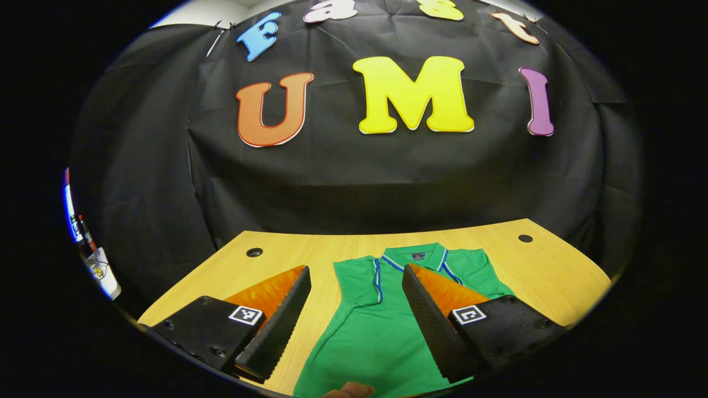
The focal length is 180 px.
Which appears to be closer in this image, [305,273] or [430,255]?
[305,273]

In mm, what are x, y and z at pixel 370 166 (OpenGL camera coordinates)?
(48, 113, -490)

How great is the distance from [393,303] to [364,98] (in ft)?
1.93

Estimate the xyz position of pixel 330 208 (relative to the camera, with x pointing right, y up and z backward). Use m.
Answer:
(-0.069, -0.024, -0.534)

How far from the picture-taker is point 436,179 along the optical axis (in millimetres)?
482

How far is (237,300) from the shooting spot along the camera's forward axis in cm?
7.5

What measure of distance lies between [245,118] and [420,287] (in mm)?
672

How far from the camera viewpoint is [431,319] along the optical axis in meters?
0.07

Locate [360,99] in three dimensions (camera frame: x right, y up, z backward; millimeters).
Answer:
(21, 342, -443)

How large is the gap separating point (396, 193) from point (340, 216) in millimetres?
187

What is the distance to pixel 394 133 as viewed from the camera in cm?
45.8

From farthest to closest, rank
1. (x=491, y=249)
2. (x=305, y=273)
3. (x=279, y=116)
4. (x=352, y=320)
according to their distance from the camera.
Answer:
(x=279, y=116) > (x=491, y=249) > (x=352, y=320) > (x=305, y=273)

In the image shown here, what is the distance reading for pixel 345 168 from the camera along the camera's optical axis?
1.636ft

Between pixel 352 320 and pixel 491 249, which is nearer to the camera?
pixel 352 320

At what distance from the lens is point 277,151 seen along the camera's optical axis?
493mm

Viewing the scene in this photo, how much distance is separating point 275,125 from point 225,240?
54.9 centimetres

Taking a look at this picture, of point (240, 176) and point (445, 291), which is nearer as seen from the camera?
point (445, 291)

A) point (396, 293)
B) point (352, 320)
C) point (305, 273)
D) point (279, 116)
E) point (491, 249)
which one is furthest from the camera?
point (279, 116)

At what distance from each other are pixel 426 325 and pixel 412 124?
506 mm

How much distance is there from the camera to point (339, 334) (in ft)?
0.70

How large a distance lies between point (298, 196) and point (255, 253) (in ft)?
0.83

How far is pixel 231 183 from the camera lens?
52.1 centimetres

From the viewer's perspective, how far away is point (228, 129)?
46.4 cm
